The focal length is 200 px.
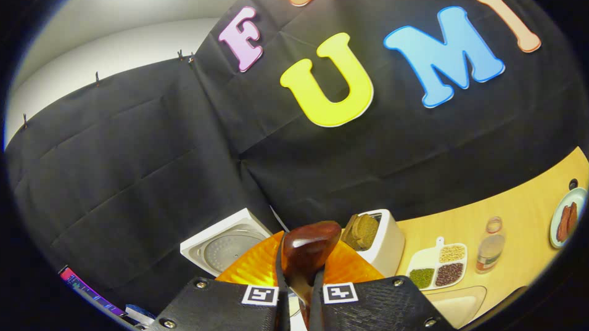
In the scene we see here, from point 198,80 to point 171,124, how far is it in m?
0.34

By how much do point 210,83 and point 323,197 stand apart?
87.6cm

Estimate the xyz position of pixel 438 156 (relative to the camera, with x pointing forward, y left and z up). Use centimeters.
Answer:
(53.7, -48.1, 2.3)

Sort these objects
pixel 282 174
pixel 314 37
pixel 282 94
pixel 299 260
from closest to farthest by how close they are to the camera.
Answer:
pixel 299 260
pixel 314 37
pixel 282 94
pixel 282 174

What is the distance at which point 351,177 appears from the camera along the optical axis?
0.76m

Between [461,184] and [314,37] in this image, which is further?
[314,37]

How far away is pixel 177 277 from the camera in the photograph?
83.6 centimetres

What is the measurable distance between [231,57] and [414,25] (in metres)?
0.83

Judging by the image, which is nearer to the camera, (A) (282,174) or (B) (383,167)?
(B) (383,167)

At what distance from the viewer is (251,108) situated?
2.765 ft

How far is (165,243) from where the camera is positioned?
851 mm

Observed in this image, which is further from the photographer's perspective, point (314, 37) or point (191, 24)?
point (191, 24)

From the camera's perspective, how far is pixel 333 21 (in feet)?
1.76

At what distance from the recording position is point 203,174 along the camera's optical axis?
3.353 ft

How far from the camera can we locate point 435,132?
0.52m

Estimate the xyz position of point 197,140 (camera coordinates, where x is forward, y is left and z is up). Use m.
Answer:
(0.989, 0.534, 0.143)

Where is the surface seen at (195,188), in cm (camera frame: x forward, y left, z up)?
(103.1, 56.5, -15.8)

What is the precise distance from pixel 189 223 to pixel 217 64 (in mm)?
999

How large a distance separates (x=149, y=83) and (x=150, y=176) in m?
0.65

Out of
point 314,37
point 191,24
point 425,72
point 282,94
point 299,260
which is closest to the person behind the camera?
point 299,260

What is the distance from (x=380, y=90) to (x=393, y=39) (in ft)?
0.70

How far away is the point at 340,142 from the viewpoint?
732 millimetres

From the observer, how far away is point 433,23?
1.103ft
